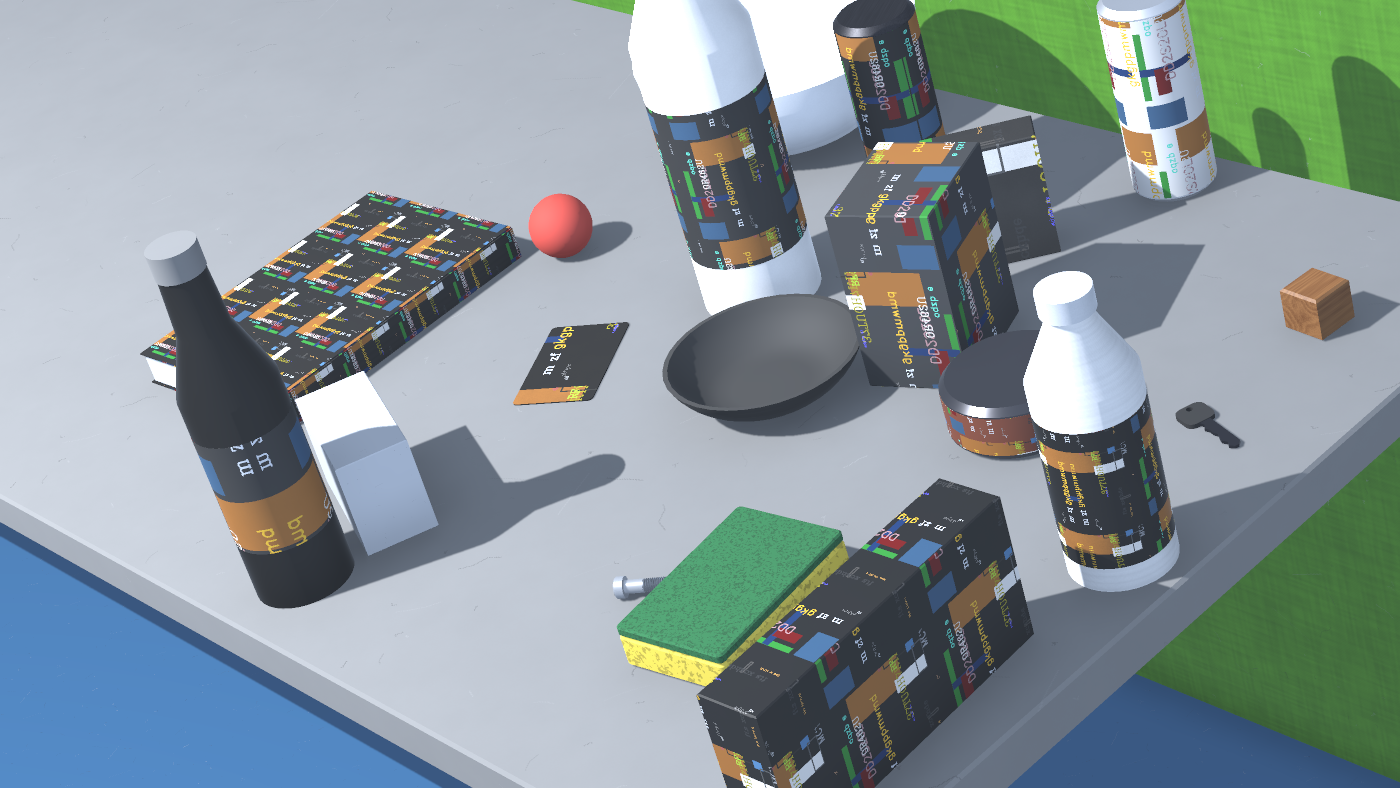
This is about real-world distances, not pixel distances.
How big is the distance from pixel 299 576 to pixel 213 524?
132 mm

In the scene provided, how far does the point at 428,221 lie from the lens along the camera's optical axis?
2.018 metres

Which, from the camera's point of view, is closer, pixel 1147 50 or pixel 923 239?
pixel 923 239

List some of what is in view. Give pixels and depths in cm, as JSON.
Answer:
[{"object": "book", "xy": [358, 289], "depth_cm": 196.3}, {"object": "bowl", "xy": [762, 357], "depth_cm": 179.9}]

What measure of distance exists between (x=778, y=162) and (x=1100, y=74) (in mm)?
347

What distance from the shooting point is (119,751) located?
2702mm

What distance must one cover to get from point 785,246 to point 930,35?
0.400 metres

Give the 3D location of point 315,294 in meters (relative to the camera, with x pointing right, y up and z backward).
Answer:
(-0.257, 0.066, -1.972)

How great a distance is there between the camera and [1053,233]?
181.2cm

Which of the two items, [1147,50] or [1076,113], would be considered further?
[1076,113]

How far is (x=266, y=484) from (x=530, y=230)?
362 millimetres

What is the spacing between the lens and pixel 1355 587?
2.152 metres

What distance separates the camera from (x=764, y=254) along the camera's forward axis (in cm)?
181.9

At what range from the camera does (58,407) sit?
1.984 meters

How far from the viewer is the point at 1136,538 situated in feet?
4.951

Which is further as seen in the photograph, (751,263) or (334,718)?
(334,718)

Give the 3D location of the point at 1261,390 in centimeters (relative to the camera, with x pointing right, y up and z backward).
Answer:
(31.2, 0.2, -164.3)

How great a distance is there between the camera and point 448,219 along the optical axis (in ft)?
6.605
